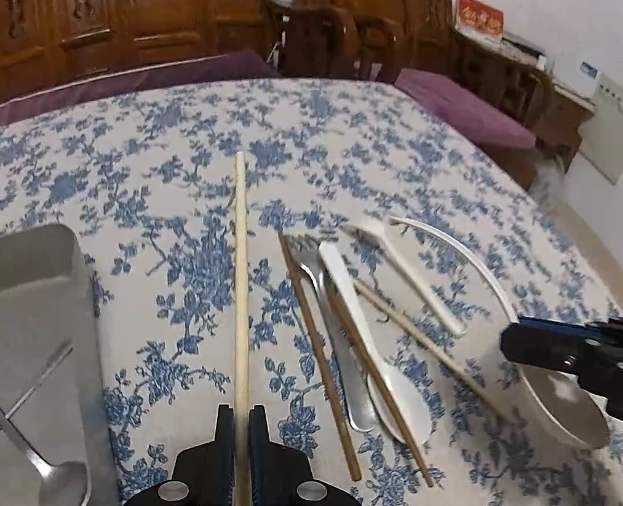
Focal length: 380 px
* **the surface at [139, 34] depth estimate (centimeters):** 97.6
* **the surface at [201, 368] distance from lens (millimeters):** 224
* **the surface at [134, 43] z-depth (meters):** 0.985
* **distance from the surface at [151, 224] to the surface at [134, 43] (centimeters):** 102.1
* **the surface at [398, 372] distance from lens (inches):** 9.2
